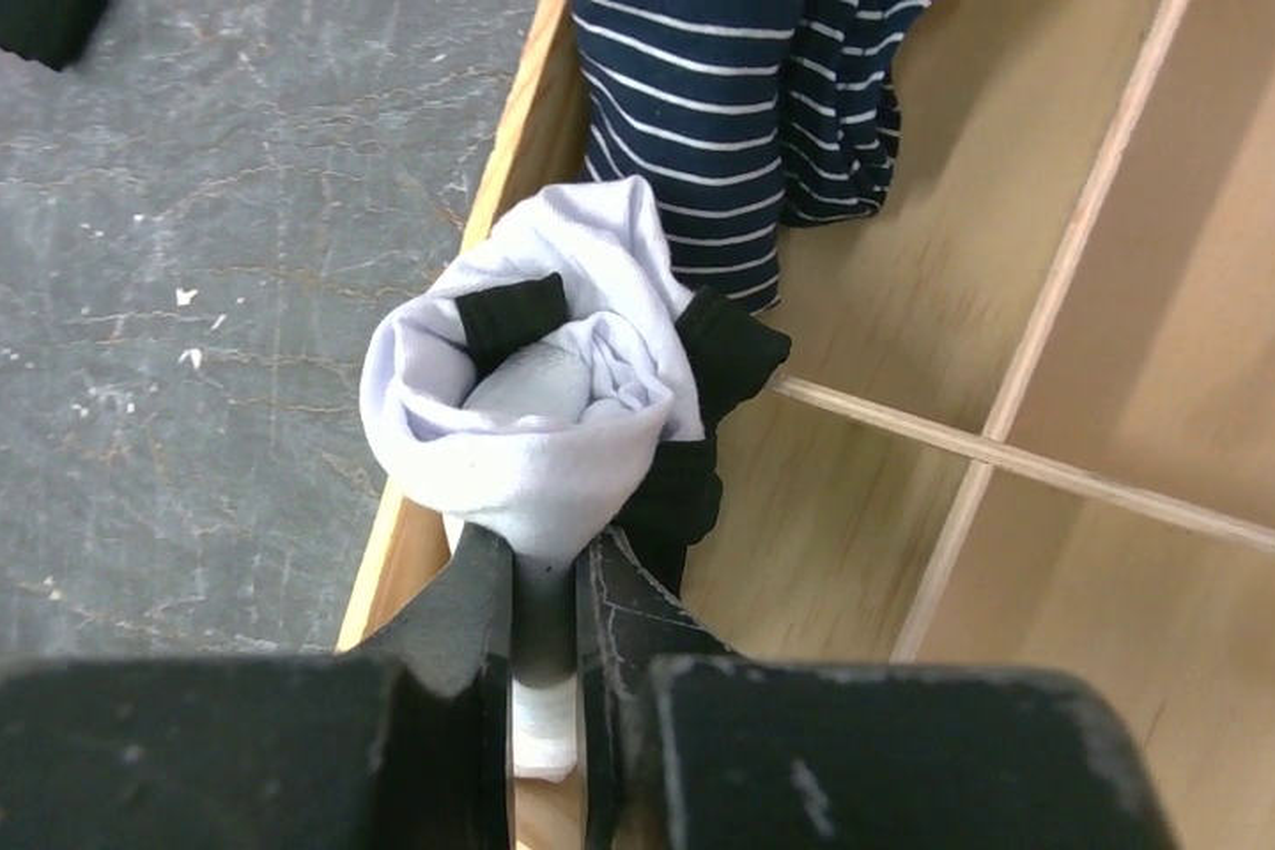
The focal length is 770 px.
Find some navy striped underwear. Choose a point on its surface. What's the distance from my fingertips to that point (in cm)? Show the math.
Where the fingertips would meet: pixel (551, 514), depth ≈ 15.0 cm
Navy striped underwear: pixel (742, 98), depth ≈ 14.3 cm
Forward = object depth - fingertip depth = 14.3 - 15.0 = -0.7 cm
Right of the fingertips ≈ 3.6 cm
Down from the fingertips ≈ -7.8 cm
Total distance = √(forward² + right² + down²) = √((-0.7)² + 3.6² + (-7.8)²) = 8.6 cm
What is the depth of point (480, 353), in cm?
13.7
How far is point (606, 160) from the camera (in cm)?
16.5
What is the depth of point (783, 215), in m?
0.177
